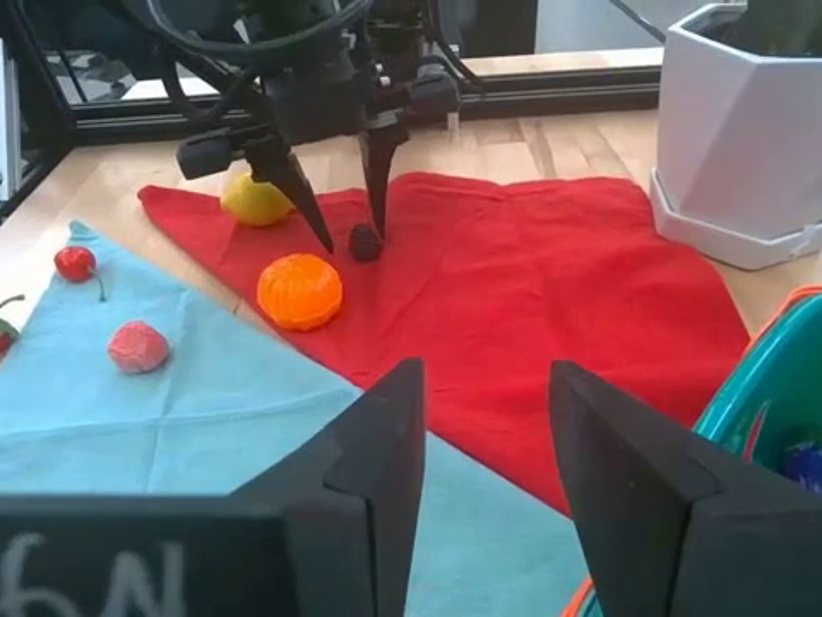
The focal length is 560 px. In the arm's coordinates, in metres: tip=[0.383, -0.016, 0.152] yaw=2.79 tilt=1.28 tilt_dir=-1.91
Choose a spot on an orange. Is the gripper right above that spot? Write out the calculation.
Orange: at (298, 280)
Spot straight below the gripper: below the picture
Gap right in the picture ≈ -0.098 m
Gap up in the picture ≈ 0.211 m
Picture right, in the arm's axes = (cos(yaw), sin(yaw)) = (cos(2.79), sin(2.79)) = (-0.939, 0.344)
Picture up, in the arm's axes = (-sin(yaw), cos(yaw)) = (-0.344, -0.939)
Move = gap right · picture right + gap up · picture up = -0.098 · (-0.939, 0.344) + 0.211 · (-0.344, -0.939) = (0.019, -0.232) m
Goal = tip + move = (0.383, -0.016) + (0.019, -0.232) = (0.402, -0.248) m
Length of the move = √(0.019² + (-0.232)²) = 0.233 m
Lined up (within 0.02 m)? 0.233 ≥ 0.02, so no
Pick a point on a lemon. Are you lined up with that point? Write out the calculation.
Lemon: at (252, 199)
Spot straight below the gripper: below the picture
Gap right in the picture ≈ -0.152 m
Gap up in the picture ≈ 0.313 m
Picture right, in the arm's axes = (cos(yaw), sin(yaw)) = (cos(2.79), sin(2.79)) = (-0.939, 0.344)
Picture up, in the arm's axes = (-sin(yaw), cos(yaw)) = (-0.344, -0.939)
Move = gap right · picture right + gap up · picture up = -0.152 · (-0.939, 0.344) + 0.313 · (-0.344, -0.939) = (0.035, -0.346) m
Goal = tip + move = (0.383, -0.016) + (0.035, -0.346) = (0.418, -0.362) m
Length of the move = √(0.035² + (-0.346)²) = 0.348 m
Lined up (within 0.02 m)? 0.348 ≥ 0.02, so no
